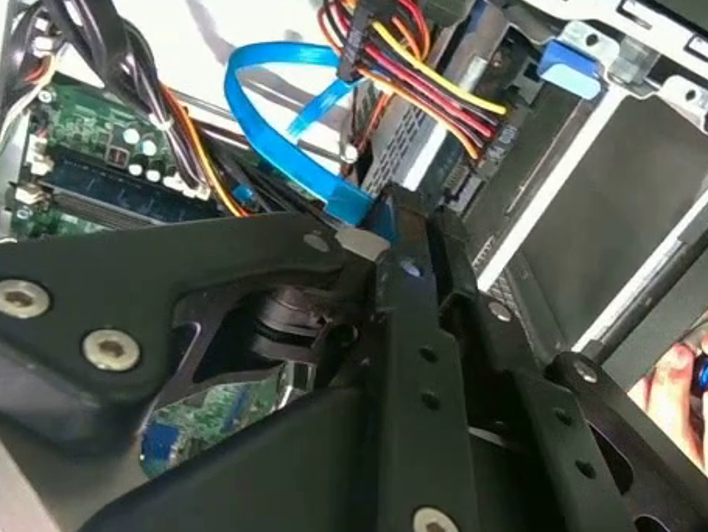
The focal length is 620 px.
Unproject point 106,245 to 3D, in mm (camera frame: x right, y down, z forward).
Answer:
(-35, -3, 88)

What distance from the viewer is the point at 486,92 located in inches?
7.11

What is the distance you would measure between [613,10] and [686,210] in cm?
8.6

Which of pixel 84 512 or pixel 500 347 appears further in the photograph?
pixel 500 347

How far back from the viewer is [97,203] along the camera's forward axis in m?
0.316

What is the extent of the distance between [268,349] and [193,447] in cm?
38.4

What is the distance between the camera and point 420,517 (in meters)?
0.066

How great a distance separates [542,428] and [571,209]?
21.4 cm

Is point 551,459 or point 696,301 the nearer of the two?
point 551,459

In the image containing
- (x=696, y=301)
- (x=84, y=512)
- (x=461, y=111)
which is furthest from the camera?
(x=696, y=301)

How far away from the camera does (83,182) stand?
0.318 m

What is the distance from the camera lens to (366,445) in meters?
0.078

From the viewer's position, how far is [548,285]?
11.24 inches

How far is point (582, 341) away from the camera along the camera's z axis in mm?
215

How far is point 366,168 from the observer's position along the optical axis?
0.861 ft

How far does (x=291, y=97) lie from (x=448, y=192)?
167 mm

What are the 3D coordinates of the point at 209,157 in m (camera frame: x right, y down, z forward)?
(-0.064, -0.048, 0.277)
